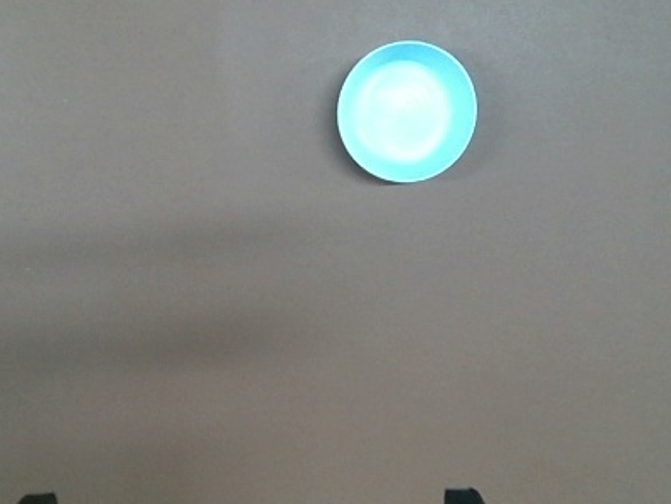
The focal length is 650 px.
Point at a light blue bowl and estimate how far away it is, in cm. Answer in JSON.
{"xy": [405, 105], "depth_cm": 60.2}
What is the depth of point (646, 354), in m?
0.65
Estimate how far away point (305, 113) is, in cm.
61.4
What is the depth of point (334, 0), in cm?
59.2
